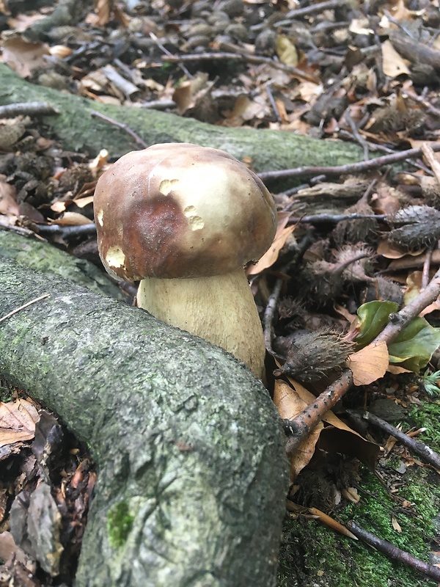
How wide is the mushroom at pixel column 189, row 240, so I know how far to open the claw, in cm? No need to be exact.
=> 5 centimetres.
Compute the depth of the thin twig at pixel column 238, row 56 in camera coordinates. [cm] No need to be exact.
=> 41 centimetres.
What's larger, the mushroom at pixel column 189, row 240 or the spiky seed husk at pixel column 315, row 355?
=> The mushroom.
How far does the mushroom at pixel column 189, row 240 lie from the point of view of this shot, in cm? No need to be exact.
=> 18 centimetres.
